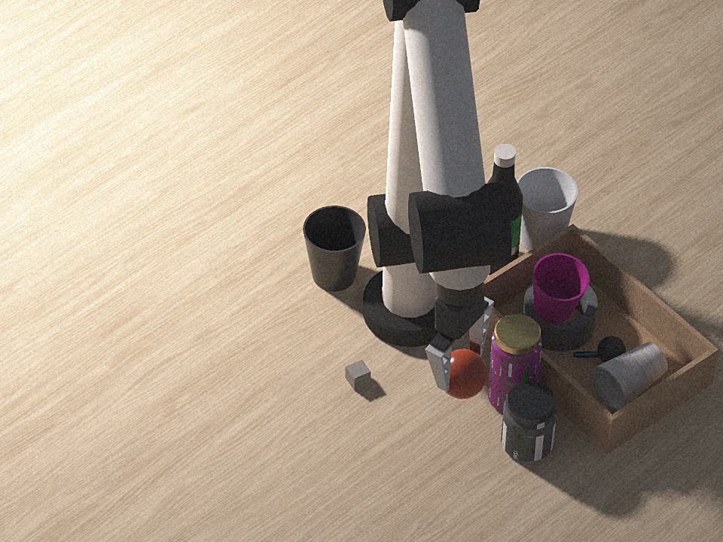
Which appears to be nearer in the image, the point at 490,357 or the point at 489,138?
the point at 490,357

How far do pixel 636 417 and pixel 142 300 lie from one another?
73.1cm

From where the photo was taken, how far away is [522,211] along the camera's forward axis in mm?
4151

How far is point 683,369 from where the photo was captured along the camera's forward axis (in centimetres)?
397.6

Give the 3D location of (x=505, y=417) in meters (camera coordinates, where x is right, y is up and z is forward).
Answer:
(0.195, -0.198, 3.918)

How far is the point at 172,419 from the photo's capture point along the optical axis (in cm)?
400.3

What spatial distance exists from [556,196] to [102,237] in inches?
26.20

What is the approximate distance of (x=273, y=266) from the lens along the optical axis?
4.19m

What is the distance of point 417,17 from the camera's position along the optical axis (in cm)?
354.5

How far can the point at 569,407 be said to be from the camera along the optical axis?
3.99m

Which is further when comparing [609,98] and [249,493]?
[609,98]

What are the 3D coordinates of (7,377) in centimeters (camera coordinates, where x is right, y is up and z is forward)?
(-49.5, -14.9, 404.9)

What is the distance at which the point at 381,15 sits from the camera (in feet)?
14.89

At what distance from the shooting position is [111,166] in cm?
431.8

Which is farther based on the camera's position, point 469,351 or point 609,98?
point 609,98

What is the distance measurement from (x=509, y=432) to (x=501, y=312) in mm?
263

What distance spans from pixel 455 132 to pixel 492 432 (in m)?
0.62
